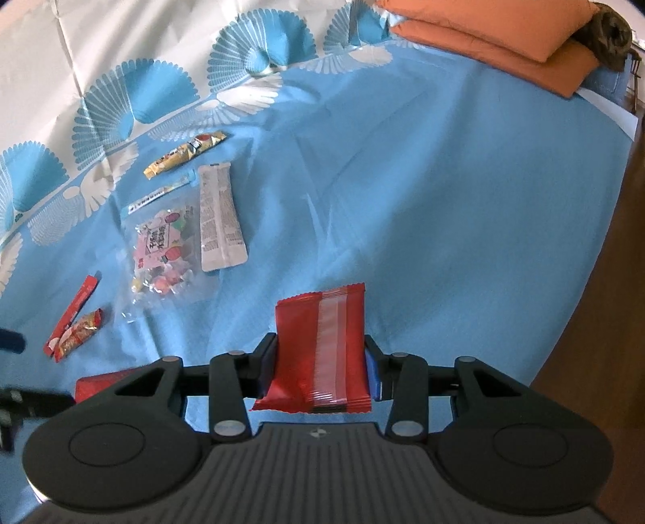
Distance of the spot at pixel (284, 13) from camera < 0.2 m?
(A) Yes
(B) No
Answer: B
What's the z-distance of the spot at pixel (171, 115) from the camera?
(A) 0.263 m
(B) 0.147 m
(C) 0.839 m
(D) 0.470 m
Answer: D
what depth is the spot at pixel (128, 93) at
(A) 1.320 m
(B) 0.408 m
(C) 2.374 m
(D) 0.734 m
Answer: B
does the spot at pixel (98, 459) sit closer to the lens than the spot at pixel (226, 396) does
(A) No
(B) Yes
Answer: B
Find the real distance, not the image one, between the spot at pixel (226, 396) and the spot at pixel (361, 418).
(A) 0.092 m
(B) 0.048 m
(C) 0.339 m
(D) 0.176 m
Answer: A
Out of the spot at pixel (361, 418) and the spot at pixel (194, 132), which is closer in?
(A) the spot at pixel (194, 132)
(B) the spot at pixel (361, 418)
Answer: B
Estimate the distance that separates the spot at pixel (128, 93) and the spot at pixel (194, 132).
(A) 0.194 m
(B) 0.741 m
(C) 0.379 m
(D) 0.099 m
Answer: A
